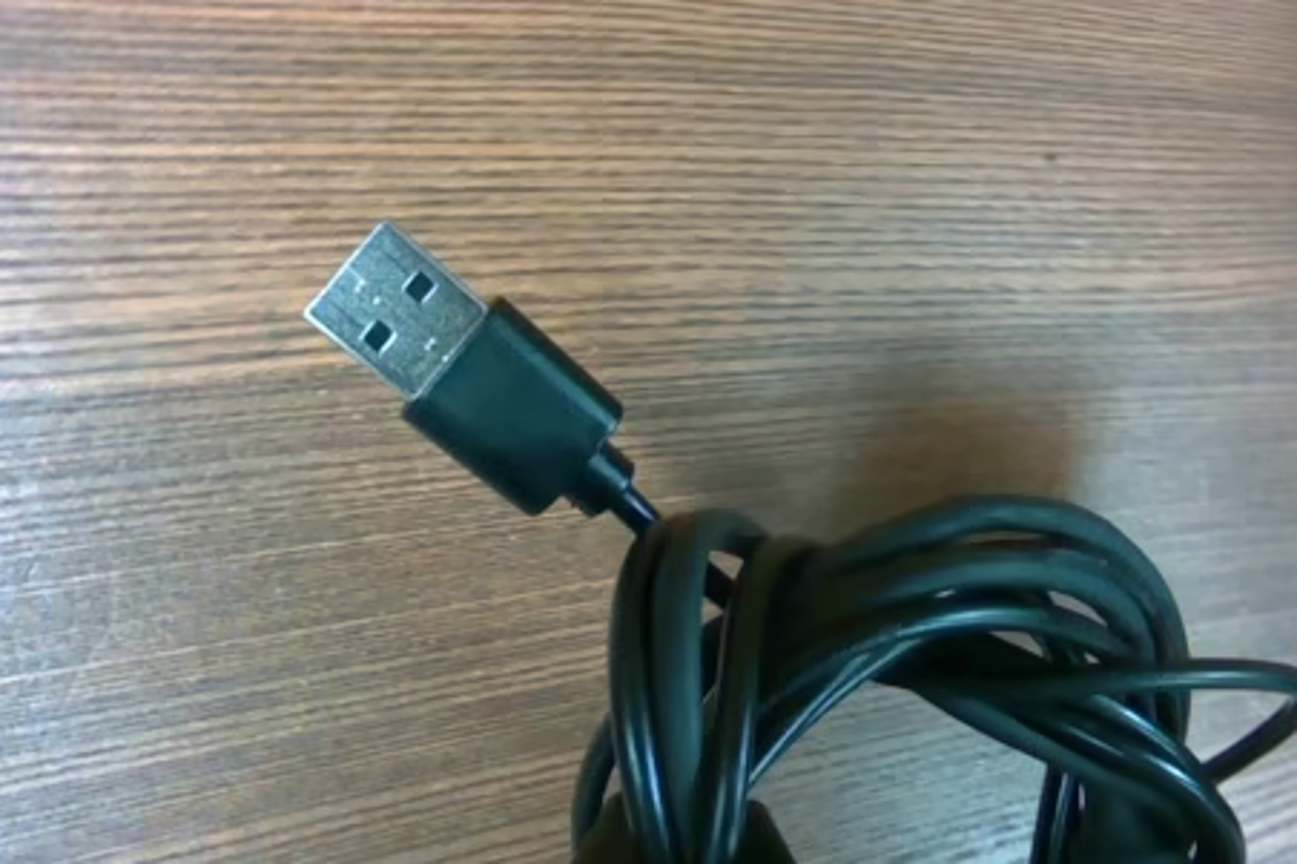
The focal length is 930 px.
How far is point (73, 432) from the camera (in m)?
0.154
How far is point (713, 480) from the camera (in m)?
0.196
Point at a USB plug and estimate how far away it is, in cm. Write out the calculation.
Pixel: (506, 403)
Opposite edges: (445, 450), (546, 336)
Span in the image = sqrt((546 - 445)**2 + (450 - 336)**2) = 152 px
True span ~ 1.5 cm
Distance from the camera = focal length * true span / span in the image = 930 * 1.5 / 152 = 9.2 cm
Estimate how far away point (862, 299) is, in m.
0.207
